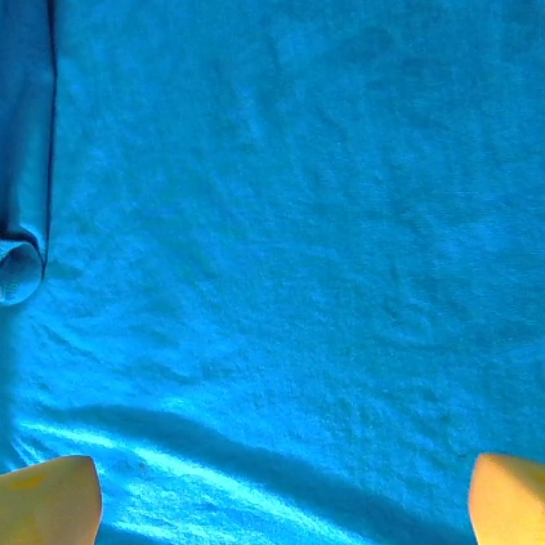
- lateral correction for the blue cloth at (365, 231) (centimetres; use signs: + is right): 2.9
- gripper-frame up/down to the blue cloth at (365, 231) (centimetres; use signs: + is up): 1.3
